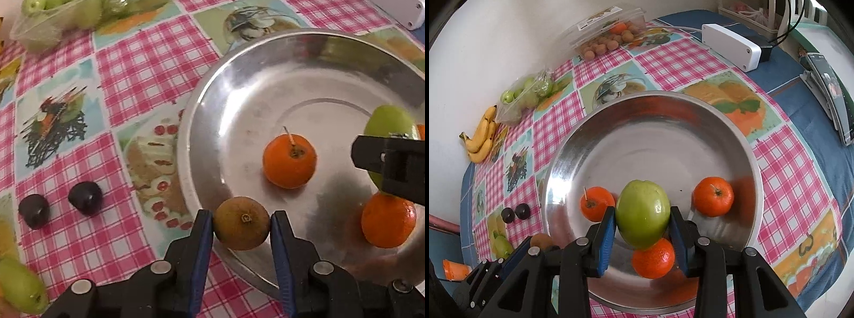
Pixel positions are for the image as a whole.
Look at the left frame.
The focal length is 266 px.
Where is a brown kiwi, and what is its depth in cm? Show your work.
Location: (241, 224)
Endpoints: (237, 196), (246, 250)
Span in pixels = sqrt((246 - 237)**2 + (250 - 196)**2) = 55 px
Actual span ~ 2.5 cm
Distance from the camera = focal length * actual span / span in pixels = 266 * 2.5 / 55 = 12.1 cm
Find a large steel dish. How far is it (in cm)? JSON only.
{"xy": [234, 85], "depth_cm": 21.1}
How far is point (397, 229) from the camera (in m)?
0.134
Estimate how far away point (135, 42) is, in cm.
26.9
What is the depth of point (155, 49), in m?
0.261
